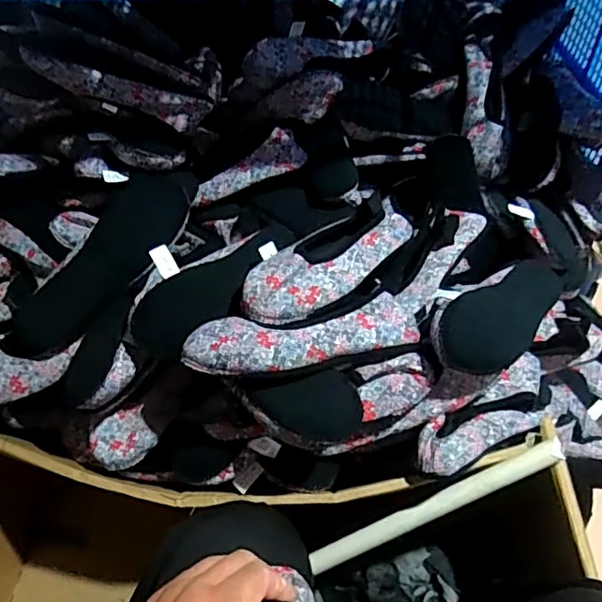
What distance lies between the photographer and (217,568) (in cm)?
35.0

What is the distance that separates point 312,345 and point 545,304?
0.32 m

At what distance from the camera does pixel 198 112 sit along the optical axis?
84.5 centimetres

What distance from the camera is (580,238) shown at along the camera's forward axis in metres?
0.85

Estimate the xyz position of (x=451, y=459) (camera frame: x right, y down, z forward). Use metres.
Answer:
(0.162, 0.171, 0.597)

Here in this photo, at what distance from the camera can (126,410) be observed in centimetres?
67.9

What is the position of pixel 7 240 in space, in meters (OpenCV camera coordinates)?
(-0.399, -0.082, 0.754)

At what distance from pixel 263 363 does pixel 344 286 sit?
0.14 meters

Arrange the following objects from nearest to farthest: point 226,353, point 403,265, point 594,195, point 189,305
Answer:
1. point 226,353
2. point 189,305
3. point 403,265
4. point 594,195

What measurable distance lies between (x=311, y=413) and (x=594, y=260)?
59.0 cm

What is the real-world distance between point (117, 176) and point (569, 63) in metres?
0.78

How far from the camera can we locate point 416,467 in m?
0.61

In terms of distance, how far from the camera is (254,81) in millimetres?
847

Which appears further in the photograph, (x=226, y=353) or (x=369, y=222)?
(x=369, y=222)

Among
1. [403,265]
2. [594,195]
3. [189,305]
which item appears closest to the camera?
[189,305]

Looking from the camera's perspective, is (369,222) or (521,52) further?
(521,52)

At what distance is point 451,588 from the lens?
73.3cm

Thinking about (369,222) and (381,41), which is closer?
(369,222)

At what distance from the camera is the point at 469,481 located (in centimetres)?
62.2

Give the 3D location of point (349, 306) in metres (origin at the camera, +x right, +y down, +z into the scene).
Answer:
(0.053, 0.006, 0.614)

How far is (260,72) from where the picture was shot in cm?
84.1

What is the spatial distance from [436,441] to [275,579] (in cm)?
30.9

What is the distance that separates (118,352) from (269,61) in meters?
0.51
